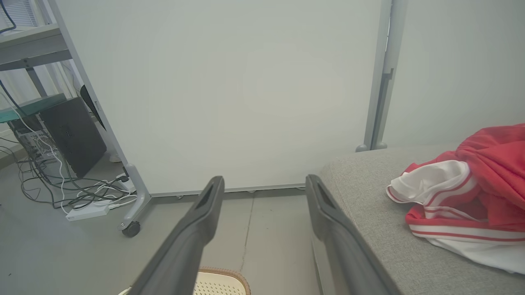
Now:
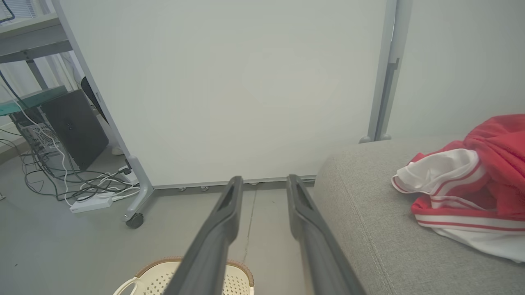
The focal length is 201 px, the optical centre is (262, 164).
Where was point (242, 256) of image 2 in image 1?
[239, 265]
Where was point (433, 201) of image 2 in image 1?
[426, 212]
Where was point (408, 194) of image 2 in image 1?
[403, 204]
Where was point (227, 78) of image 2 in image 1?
[225, 88]
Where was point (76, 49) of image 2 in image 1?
[76, 58]
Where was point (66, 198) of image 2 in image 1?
[63, 206]
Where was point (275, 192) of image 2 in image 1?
[272, 200]
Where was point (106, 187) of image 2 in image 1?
[103, 195]
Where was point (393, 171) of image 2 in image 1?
[388, 181]
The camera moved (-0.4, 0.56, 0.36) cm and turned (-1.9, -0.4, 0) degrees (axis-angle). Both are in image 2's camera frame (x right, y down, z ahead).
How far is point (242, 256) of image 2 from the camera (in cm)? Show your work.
Match in image 1: (239, 265)
Lens distortion: small
Corrected for the turn = (239, 265) rotated by (1.9, 0.4, 0) degrees = (241, 257)
Parallax in x = 241 - 242 = -1 px, too small to triangulate
Depth by eye ~ 65.6 cm
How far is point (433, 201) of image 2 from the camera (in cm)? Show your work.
Match in image 1: (426, 212)
Lens distortion: small
Corrected for the turn = (426, 212) rotated by (1.9, 0.4, 0) degrees = (427, 205)
Parallax in x = 427 - 433 = -6 px, too small to triangulate
Depth by eye ~ 25.0 cm
